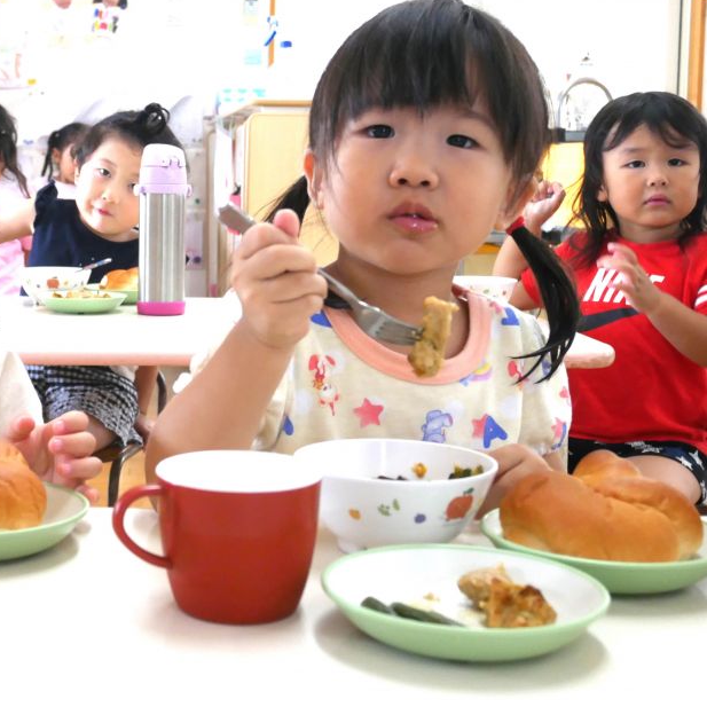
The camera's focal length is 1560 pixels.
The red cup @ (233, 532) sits 78.7cm from the camera.
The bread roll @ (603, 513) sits 85.4cm from the camera.
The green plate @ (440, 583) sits 82.7cm from the camera.
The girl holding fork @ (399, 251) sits 119.2cm from the camera.
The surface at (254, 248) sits 101.6cm from the camera.
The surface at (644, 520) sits 84.8cm from the camera.
